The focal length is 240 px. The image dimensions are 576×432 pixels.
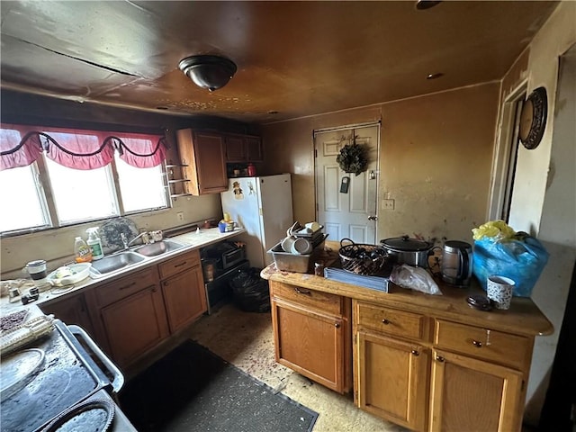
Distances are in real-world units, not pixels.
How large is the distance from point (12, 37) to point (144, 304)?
183 centimetres

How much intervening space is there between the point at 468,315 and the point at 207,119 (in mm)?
3171

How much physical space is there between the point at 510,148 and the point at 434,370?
6.59 ft

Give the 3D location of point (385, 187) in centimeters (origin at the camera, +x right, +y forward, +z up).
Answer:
(116, 289, 34)

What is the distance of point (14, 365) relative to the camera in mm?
961

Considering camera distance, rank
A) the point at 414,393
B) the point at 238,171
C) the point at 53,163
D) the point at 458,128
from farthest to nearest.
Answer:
the point at 238,171 > the point at 458,128 > the point at 53,163 > the point at 414,393

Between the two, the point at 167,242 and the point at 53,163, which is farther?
the point at 167,242

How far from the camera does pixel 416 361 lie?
1.24 meters

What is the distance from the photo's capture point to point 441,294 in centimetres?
121

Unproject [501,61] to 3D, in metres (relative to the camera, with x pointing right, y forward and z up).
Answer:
(1.50, 1.72, 1.09)

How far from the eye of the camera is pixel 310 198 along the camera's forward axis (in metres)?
3.46

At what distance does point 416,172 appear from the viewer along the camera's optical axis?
2695 millimetres

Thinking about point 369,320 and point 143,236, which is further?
point 143,236

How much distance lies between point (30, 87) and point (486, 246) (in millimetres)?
2996

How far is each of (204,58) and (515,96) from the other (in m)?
2.25

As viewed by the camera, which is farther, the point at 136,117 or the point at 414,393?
the point at 136,117

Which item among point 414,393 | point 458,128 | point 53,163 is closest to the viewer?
point 414,393

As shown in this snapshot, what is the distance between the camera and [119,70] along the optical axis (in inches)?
58.8

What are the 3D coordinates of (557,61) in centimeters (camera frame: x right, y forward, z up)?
(120, 108, 69)

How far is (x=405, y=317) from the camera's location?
1222mm

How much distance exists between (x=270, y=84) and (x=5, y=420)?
6.88 feet

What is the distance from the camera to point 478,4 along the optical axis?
3.40 ft

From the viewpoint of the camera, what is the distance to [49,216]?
200 centimetres
